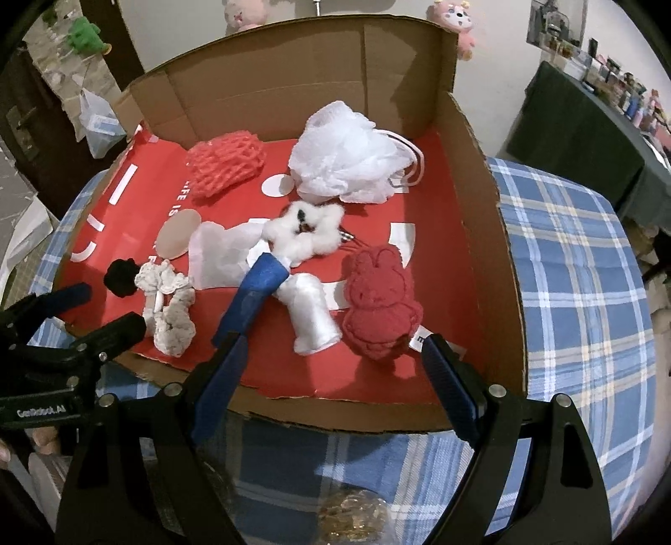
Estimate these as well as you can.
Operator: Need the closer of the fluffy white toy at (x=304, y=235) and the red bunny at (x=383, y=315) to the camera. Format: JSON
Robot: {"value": "red bunny"}
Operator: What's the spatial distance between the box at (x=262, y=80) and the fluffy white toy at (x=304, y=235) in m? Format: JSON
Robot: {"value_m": 0.175}
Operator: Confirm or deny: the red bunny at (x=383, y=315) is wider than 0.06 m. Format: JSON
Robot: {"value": false}
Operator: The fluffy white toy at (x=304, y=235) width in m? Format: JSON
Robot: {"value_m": 0.057}
